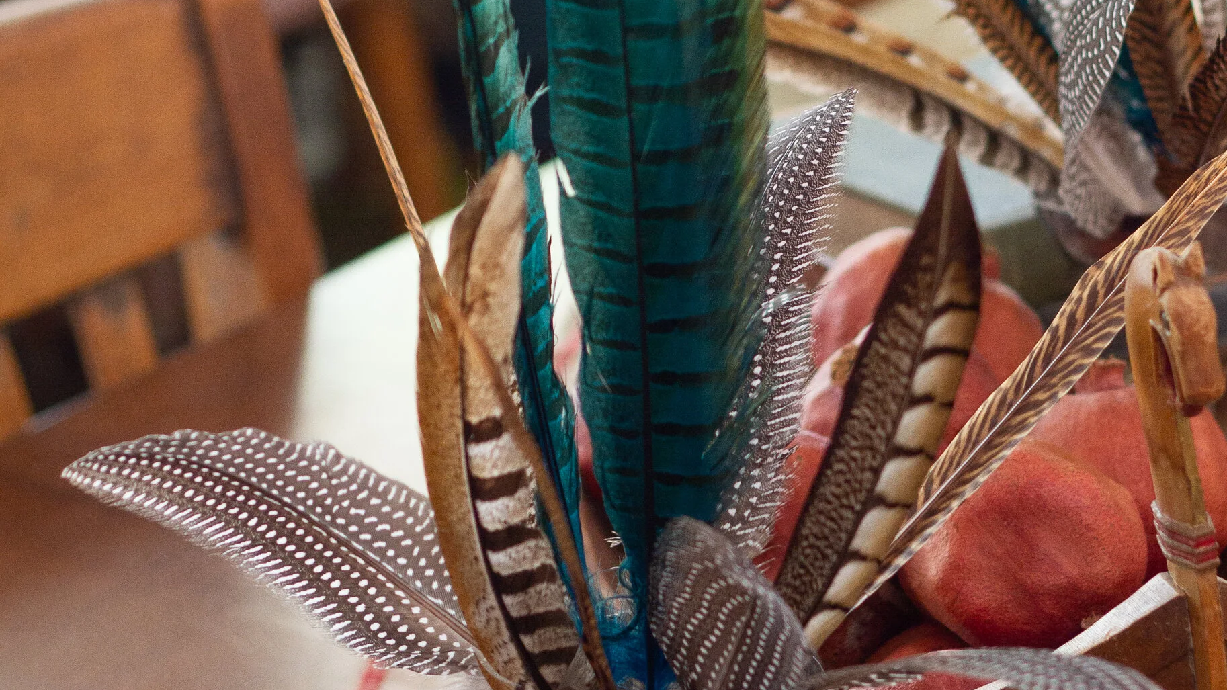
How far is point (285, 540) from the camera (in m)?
1.481
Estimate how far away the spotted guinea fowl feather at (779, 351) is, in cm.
151.2
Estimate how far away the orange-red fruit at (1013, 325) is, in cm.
172.7
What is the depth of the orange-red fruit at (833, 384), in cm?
164.7
